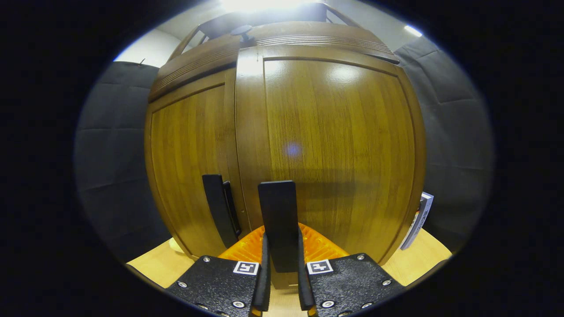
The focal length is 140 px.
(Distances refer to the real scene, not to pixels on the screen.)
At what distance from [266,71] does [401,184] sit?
265 millimetres

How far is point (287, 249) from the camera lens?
0.120m

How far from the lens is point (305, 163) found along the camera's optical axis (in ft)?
0.545

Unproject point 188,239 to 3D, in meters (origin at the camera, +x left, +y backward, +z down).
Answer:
(0.225, -0.231, 0.210)

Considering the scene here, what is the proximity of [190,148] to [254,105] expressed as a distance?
5.22 inches

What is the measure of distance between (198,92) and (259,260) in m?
0.268

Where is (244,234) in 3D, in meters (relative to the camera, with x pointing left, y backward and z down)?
(0.058, -0.184, 0.125)

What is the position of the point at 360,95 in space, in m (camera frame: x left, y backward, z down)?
(-0.102, -0.148, -0.100)

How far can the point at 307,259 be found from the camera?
7.2 cm

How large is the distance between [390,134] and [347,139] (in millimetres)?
68

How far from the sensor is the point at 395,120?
5.70 inches

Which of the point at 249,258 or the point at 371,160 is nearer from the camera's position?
the point at 249,258

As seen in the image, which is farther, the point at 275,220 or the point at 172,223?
the point at 172,223

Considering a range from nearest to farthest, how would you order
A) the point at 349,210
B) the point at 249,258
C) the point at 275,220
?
the point at 249,258 → the point at 275,220 → the point at 349,210

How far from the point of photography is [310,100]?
15.5 centimetres

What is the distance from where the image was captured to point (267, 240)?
0.110 m

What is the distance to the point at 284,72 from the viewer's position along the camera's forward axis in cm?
15.2

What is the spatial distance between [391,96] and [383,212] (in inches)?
7.83

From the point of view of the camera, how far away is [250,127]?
16.0 cm

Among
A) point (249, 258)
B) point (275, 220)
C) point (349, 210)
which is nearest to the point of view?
point (249, 258)

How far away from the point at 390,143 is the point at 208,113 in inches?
10.51

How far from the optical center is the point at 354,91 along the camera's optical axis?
148mm

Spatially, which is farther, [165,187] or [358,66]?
[165,187]
